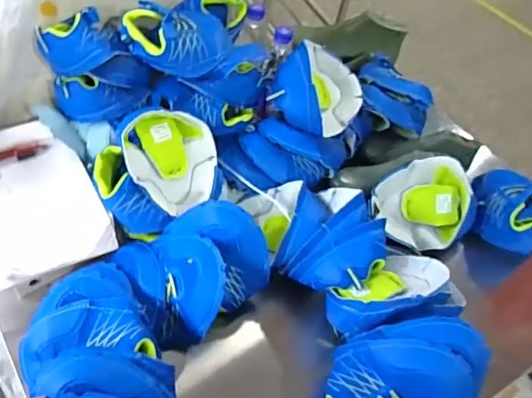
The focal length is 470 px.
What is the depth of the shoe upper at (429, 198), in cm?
82.9
